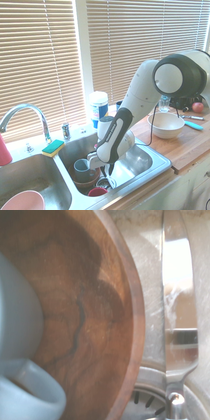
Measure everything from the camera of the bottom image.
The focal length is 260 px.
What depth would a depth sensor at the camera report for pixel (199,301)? 0.180 m
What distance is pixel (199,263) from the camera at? 0.180 m
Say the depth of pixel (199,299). 0.180 m
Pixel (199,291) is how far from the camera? 0.180 m
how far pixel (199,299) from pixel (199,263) 0.024 m
